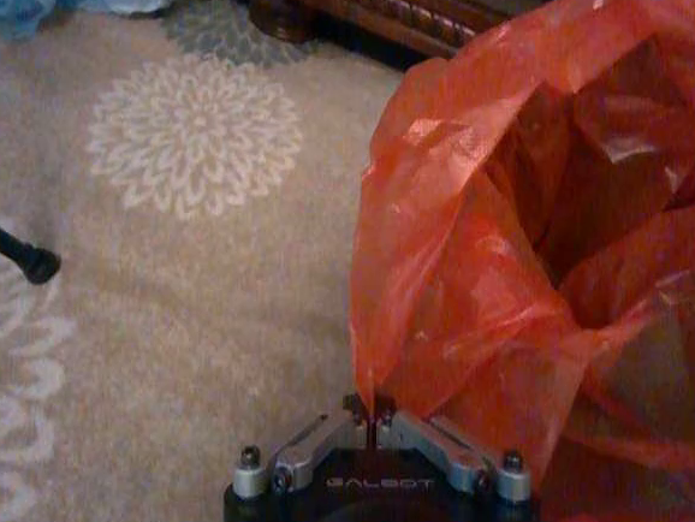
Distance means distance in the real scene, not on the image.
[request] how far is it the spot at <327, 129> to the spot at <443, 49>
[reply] about 23.5 centimeters
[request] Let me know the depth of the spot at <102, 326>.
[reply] about 43.1 centimeters
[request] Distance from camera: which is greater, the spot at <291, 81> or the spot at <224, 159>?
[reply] the spot at <291, 81>
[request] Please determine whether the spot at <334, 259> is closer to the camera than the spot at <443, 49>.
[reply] yes
